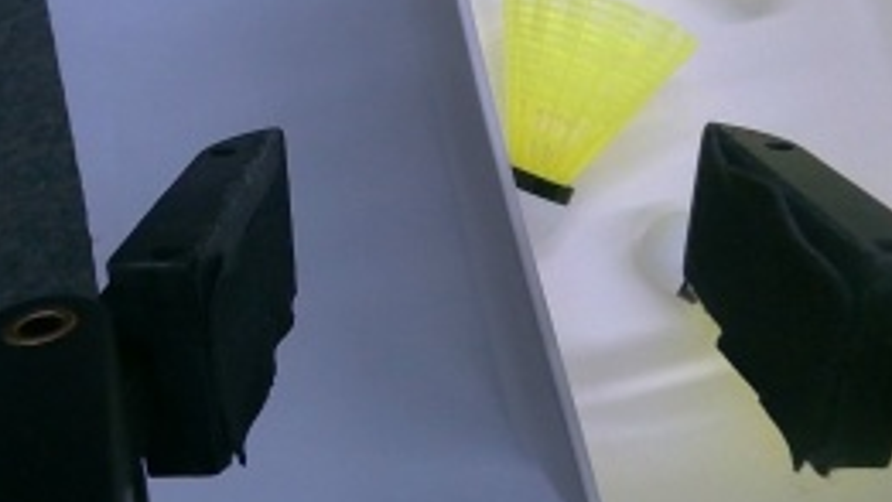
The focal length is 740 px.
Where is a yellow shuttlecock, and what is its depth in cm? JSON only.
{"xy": [592, 49], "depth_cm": 21.9}
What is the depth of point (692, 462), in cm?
24.8
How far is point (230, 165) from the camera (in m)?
0.097
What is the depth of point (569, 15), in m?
0.216
